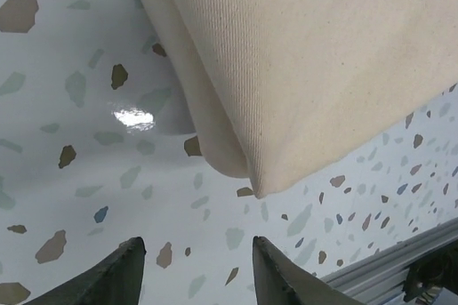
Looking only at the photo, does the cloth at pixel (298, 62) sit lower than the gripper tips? no
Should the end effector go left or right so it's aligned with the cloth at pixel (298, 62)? right
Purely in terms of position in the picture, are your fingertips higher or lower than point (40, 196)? lower
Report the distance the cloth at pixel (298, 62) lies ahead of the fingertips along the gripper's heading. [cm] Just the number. 3.5
